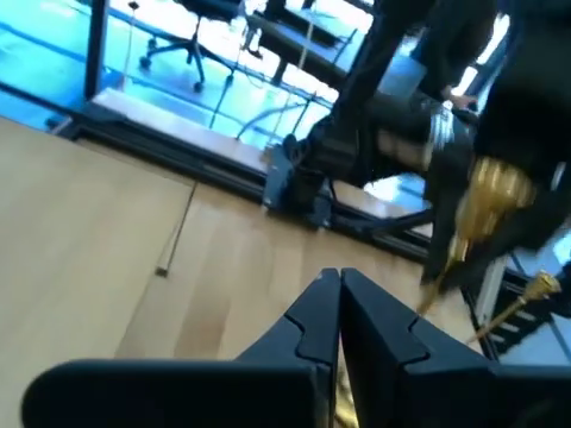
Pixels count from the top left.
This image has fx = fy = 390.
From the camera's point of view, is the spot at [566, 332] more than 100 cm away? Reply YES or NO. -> YES
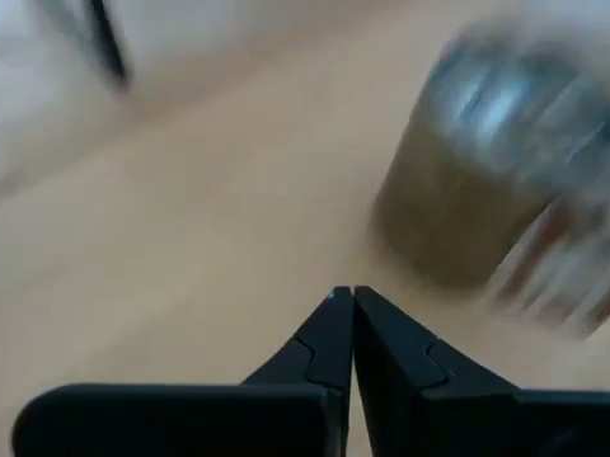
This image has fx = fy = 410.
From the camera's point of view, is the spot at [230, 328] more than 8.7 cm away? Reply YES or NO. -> YES
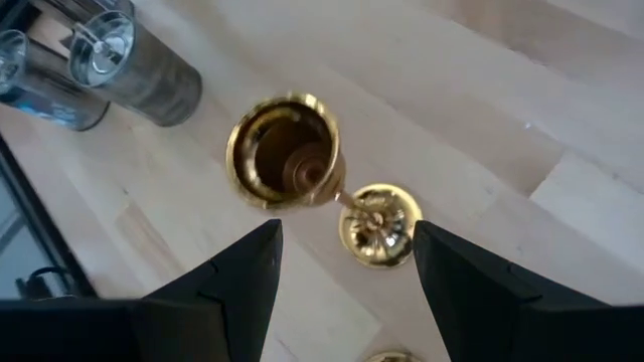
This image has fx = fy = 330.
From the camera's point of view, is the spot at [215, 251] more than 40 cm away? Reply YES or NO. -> NO
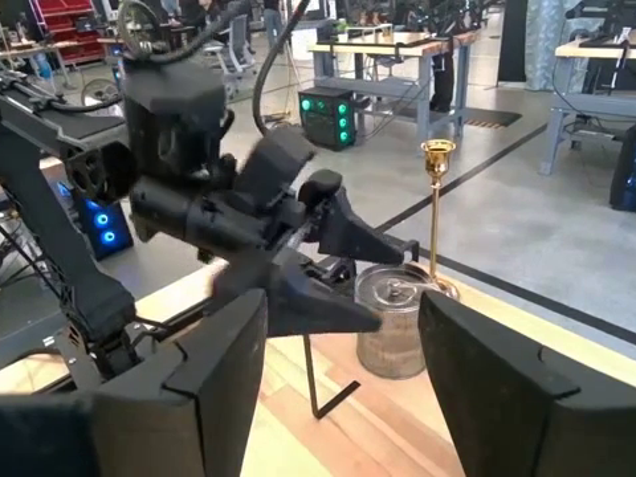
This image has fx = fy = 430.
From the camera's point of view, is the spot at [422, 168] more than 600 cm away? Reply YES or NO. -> NO
